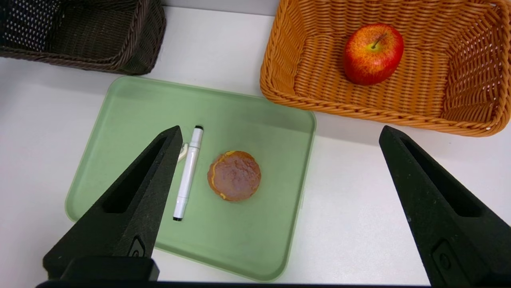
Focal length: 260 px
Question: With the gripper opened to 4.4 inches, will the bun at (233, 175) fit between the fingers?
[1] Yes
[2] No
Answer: 1

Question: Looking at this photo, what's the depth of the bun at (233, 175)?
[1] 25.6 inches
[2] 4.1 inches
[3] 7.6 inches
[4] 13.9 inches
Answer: 4

